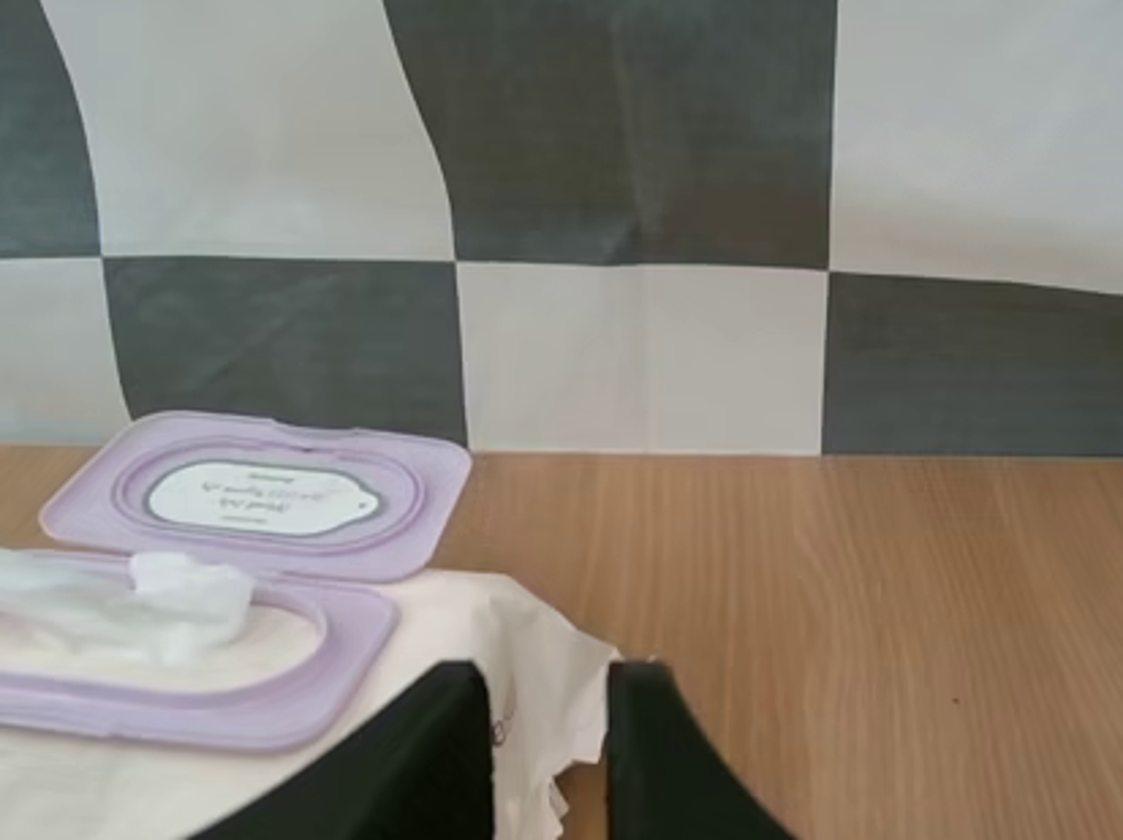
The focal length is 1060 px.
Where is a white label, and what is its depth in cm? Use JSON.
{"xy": [237, 498], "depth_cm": 30.8}
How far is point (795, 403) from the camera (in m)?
0.462
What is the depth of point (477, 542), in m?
0.411
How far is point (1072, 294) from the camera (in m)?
0.418
